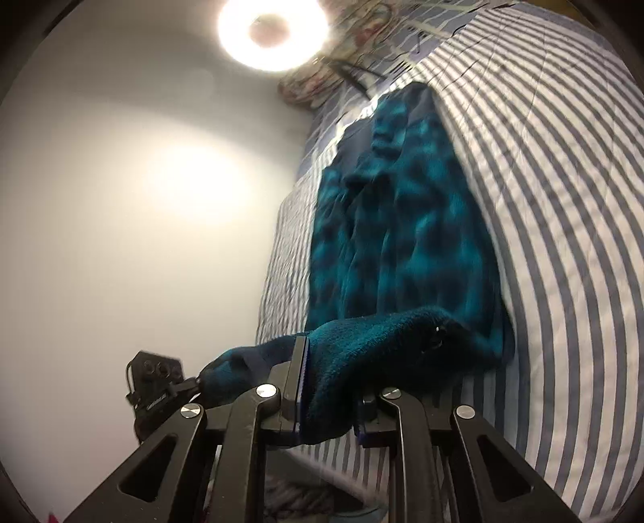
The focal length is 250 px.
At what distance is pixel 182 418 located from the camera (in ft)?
0.199

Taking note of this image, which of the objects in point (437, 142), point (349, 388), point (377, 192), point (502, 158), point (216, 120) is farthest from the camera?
point (216, 120)

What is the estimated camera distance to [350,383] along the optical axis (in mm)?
89

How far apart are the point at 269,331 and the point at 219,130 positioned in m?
0.810

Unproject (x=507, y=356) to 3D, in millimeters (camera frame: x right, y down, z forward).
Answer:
(145, 62, 144)

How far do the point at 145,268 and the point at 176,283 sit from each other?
4.13 inches

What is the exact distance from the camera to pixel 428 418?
0.067 meters

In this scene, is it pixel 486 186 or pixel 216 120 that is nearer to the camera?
pixel 486 186

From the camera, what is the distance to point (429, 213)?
0.235 m

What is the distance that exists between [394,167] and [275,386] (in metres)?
0.315

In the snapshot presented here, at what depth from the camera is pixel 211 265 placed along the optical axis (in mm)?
690

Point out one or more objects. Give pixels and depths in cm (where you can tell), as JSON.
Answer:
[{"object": "bright ceiling lamp", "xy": [270, 31]}, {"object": "white wall", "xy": [141, 200], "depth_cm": 59.7}, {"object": "quilt", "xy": [563, 200]}]

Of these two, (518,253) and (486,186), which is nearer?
(518,253)

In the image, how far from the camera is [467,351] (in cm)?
11.7

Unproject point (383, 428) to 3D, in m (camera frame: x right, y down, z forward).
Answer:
(0.020, 0.049, 0.067)

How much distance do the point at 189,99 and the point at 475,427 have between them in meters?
1.258

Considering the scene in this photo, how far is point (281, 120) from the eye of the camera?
3.293ft

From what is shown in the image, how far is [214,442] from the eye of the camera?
6.3 centimetres
